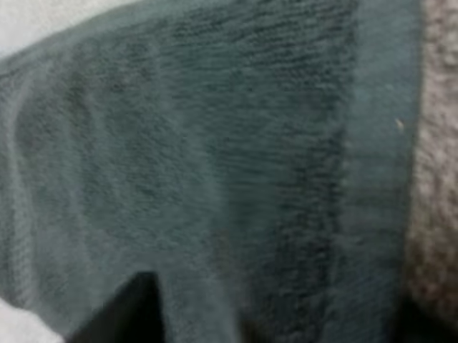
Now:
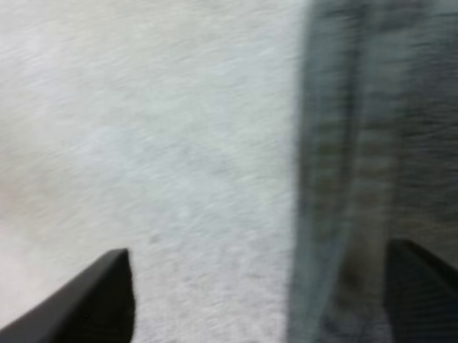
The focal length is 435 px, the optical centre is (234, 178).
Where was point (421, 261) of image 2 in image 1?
on the gripper
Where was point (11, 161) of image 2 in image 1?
out of view
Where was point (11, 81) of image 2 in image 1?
out of view
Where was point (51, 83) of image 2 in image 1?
out of view
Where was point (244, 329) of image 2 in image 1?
out of view
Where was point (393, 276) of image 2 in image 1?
on the gripper
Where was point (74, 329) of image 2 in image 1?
on the gripper
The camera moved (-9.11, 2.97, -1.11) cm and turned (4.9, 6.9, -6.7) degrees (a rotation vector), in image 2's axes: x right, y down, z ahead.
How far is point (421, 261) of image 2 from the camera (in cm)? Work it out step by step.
Match in image 1: it moves with the camera, so can't triangulate
Depth ≈ 9.4 cm
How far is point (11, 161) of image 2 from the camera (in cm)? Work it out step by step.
Match in image 1: out of view, so can't triangulate
Depth ≈ 39.0 cm
